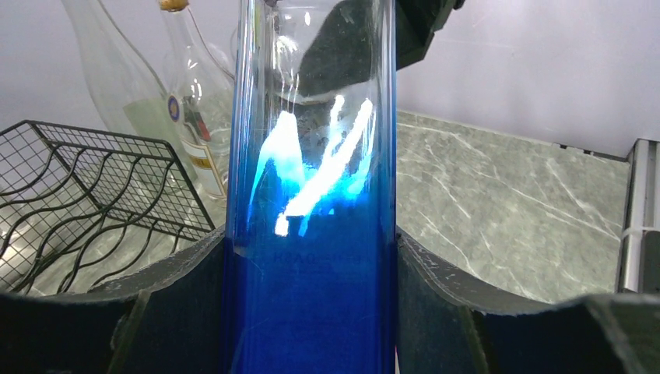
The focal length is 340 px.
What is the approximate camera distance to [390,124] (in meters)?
0.124

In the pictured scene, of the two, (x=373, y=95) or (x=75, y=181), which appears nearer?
(x=373, y=95)

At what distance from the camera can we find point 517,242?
0.349 meters

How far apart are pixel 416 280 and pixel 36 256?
463 mm

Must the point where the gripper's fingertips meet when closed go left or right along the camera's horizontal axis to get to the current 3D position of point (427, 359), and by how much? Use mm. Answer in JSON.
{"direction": "right", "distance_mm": 30}

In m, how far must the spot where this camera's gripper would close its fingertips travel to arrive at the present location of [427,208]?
0.280

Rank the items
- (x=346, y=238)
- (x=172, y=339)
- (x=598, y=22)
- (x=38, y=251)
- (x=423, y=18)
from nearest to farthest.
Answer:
(x=172, y=339), (x=346, y=238), (x=423, y=18), (x=38, y=251), (x=598, y=22)

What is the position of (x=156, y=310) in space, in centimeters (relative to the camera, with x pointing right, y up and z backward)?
(-3.5, -2.4, -6.7)

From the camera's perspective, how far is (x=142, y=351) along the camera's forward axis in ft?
0.206

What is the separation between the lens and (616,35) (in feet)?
1.335

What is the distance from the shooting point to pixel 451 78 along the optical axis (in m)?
0.554

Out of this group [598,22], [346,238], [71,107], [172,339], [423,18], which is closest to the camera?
[172,339]

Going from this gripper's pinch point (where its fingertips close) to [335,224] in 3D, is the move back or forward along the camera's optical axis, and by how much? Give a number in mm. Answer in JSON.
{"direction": "back", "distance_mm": 36}

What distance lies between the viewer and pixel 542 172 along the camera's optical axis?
42.7 centimetres

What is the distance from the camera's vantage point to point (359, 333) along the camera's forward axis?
10.7 centimetres

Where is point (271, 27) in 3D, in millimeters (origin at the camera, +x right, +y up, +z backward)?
(-22, 61, -127)

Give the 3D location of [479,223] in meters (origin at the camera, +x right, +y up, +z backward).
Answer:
(0.169, -0.038, -0.375)

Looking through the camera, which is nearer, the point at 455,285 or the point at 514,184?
the point at 455,285

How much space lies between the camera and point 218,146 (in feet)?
1.263

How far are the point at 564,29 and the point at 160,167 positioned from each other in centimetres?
51.7

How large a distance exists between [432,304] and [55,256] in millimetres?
480

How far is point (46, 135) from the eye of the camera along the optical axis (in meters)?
0.370

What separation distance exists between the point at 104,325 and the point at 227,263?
0.201 ft

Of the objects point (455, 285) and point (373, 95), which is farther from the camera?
point (373, 95)

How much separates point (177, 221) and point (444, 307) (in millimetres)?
413

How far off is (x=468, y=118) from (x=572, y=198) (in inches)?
9.21

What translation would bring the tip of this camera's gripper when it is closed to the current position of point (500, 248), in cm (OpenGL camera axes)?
(18.3, -4.4, -19.7)
